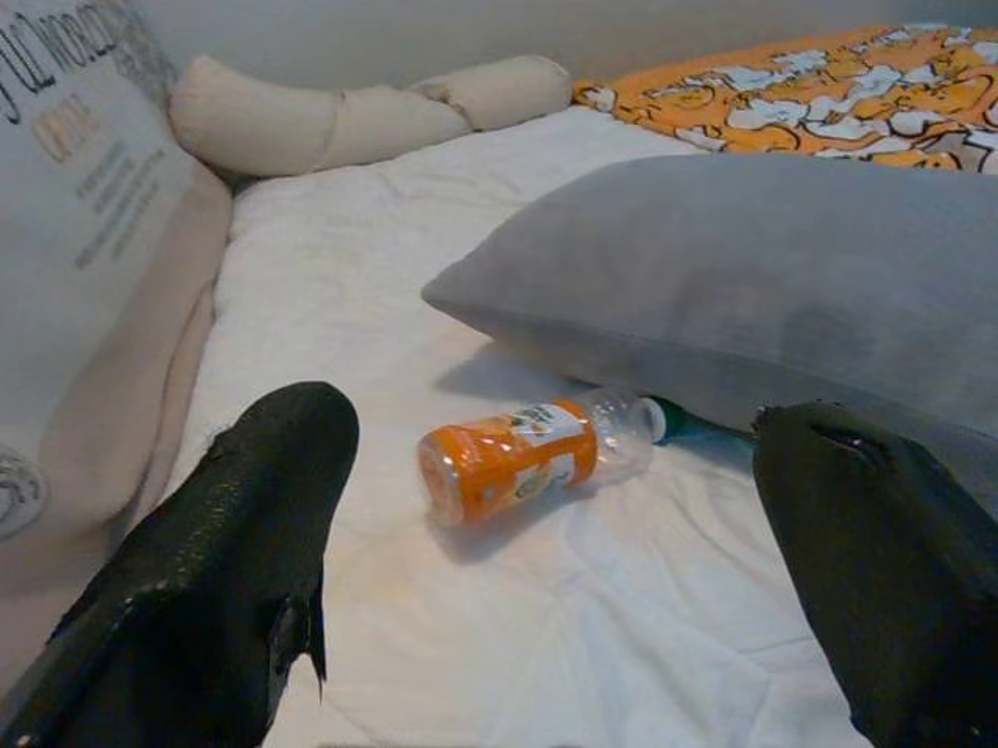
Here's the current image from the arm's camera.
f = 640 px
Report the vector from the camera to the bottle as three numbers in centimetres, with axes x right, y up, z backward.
(-1.0, -4.6, -33.9)

